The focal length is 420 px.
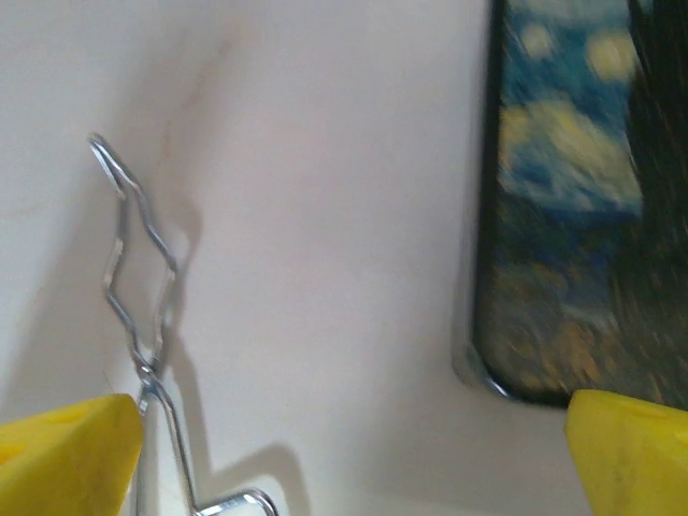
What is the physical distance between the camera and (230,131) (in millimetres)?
240

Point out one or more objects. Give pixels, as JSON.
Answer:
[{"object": "Starry Night painted box", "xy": [570, 214]}]

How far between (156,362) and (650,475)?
0.20 meters

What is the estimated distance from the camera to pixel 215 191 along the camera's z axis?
23.0 cm

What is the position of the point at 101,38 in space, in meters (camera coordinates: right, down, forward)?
(-0.162, -0.145, 0.278)

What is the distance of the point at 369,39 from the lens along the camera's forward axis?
0.799ft

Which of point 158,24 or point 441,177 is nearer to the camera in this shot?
point 441,177

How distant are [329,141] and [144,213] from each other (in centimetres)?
10.9

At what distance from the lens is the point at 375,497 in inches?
6.92

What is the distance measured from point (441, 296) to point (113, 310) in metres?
0.17

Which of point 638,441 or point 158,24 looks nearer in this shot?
point 638,441

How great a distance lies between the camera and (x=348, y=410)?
0.19 meters

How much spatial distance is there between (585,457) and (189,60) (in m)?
0.28

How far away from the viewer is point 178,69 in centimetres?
26.0

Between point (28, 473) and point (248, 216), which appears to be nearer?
point (28, 473)

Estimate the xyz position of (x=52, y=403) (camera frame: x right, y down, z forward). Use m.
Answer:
(-0.147, 0.075, 0.210)

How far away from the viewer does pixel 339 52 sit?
9.61 inches

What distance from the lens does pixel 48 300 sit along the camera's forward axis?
228 mm
